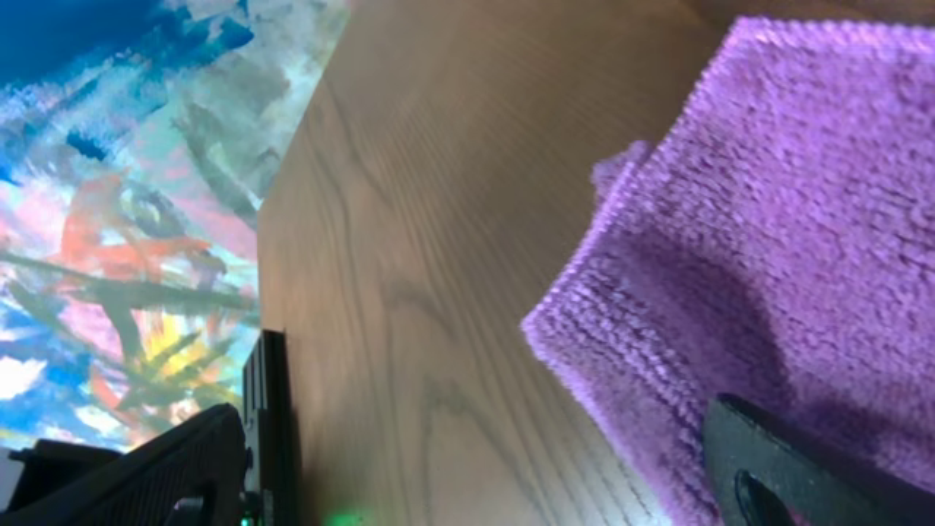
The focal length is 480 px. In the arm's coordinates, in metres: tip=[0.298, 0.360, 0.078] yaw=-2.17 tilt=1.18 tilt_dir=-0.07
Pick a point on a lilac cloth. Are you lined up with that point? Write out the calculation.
Lilac cloth: at (745, 285)
Where the gripper would land, going straight down: (688, 463)
Offset right in the image ≈ 0.046 m
Offset up in the image ≈ 0.029 m
Image right, in the arm's axes = (cos(yaw), sin(yaw)) = (cos(-2.17), sin(-2.17)) = (-0.564, -0.826)
Image up, in the arm's axes = (-sin(yaw), cos(yaw)) = (0.826, -0.564)
Move = offset right × image right + offset up × image up = 0.046 × (-0.564, -0.826) + 0.029 × (0.826, -0.564) = (-0.002, -0.054) m
New position = tip + move = (0.298, 0.360) + (-0.002, -0.054) = (0.296, 0.306) m
Distance to move = √((-0.002)² + (-0.054)²) = 0.054 m
Lined up (within 0.02 m)? 0.054 ≥ 0.02, so no
